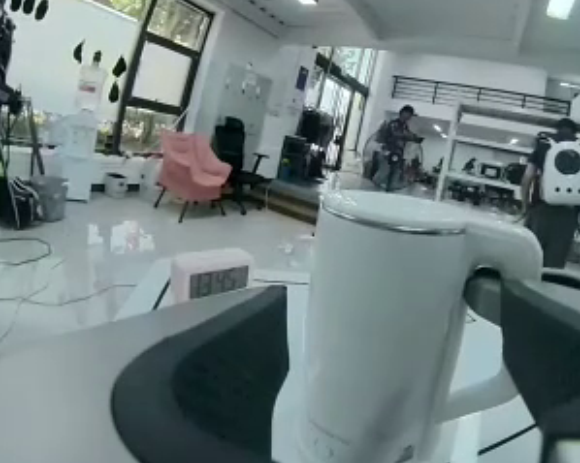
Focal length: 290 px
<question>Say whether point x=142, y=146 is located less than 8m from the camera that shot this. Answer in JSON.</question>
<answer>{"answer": true}</answer>
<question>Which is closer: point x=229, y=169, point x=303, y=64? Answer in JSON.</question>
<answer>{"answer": "point x=229, y=169"}</answer>
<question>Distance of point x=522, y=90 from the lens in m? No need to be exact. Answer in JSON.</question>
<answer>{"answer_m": 3.2}</answer>
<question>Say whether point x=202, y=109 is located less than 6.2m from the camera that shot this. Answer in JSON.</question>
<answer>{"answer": true}</answer>
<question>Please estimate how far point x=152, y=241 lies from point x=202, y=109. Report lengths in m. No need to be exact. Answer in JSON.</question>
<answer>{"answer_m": 2.1}</answer>
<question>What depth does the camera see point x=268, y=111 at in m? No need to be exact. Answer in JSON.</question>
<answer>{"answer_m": 4.6}</answer>
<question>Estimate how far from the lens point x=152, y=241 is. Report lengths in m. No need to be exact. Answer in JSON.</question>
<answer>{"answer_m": 2.6}</answer>
